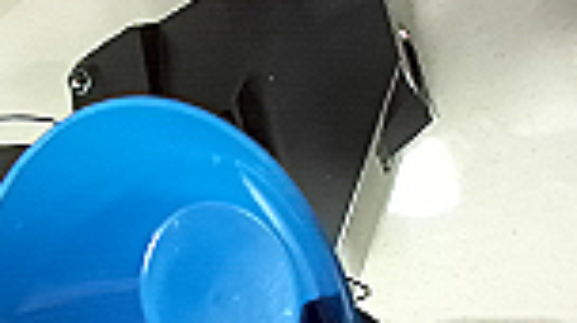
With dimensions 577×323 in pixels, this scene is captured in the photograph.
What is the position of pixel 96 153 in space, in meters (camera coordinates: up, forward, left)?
(0.003, 0.152, 0.087)

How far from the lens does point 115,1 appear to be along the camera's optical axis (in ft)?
3.295

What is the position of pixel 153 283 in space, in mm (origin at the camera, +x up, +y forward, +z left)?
(-64, 176, 70)

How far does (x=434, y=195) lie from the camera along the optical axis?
2.301 ft

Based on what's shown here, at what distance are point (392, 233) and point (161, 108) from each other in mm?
684

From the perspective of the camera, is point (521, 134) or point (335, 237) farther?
point (521, 134)

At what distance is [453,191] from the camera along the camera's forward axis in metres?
0.689

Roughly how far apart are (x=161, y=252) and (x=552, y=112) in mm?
703

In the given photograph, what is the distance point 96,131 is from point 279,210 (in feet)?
0.282

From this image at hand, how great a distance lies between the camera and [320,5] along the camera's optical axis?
46.8 cm

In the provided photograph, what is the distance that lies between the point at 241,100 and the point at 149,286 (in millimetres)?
358

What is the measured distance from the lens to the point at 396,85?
423 millimetres

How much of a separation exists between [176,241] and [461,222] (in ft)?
2.147

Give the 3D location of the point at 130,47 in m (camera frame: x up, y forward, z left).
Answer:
(0.214, 0.633, 0.295)

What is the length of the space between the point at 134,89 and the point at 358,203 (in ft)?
1.486

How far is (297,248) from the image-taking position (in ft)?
0.420

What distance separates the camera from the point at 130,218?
17.2 centimetres

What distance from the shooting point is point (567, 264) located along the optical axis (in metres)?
0.635

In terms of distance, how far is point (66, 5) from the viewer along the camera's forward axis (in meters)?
1.102

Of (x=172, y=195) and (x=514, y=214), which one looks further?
(x=514, y=214)

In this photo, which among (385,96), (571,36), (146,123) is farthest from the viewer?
(571,36)

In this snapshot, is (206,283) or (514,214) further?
(514,214)

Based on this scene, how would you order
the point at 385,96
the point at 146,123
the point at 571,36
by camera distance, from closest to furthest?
the point at 146,123 < the point at 385,96 < the point at 571,36
